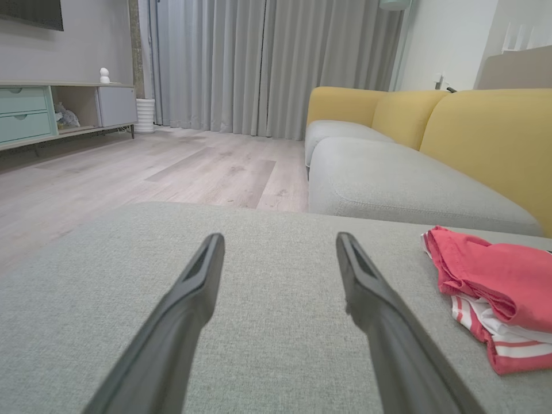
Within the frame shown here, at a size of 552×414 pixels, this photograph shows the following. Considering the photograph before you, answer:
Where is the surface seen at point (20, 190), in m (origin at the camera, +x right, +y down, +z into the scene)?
(-1.305, -0.088, 1.398)

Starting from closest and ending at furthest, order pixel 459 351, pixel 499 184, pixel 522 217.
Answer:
pixel 459 351, pixel 522 217, pixel 499 184

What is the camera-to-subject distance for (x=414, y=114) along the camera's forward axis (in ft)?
5.62

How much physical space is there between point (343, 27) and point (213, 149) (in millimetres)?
2129

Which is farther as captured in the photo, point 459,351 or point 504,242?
point 504,242

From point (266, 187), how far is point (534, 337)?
1.61m

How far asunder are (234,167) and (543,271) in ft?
6.63

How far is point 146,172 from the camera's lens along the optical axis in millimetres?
1849

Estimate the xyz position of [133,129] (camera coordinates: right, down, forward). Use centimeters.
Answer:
(-143.8, -77.9, 284.4)

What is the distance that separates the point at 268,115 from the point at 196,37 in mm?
1252

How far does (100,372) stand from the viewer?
0.19m

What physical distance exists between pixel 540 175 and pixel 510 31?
1.30m

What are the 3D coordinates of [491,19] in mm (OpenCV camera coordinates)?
(1221, -1066, 1556)

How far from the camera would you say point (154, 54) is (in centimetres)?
355.5

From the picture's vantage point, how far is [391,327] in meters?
0.07

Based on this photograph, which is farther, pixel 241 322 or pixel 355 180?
pixel 355 180

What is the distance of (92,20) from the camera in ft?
8.16

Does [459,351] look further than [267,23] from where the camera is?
No

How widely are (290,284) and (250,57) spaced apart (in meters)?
3.73

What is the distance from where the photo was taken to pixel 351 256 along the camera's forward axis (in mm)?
91

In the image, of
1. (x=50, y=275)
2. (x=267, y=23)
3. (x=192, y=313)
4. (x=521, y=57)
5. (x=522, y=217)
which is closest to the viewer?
(x=192, y=313)

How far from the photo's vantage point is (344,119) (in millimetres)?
2825

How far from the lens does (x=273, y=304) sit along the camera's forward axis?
25.4 centimetres
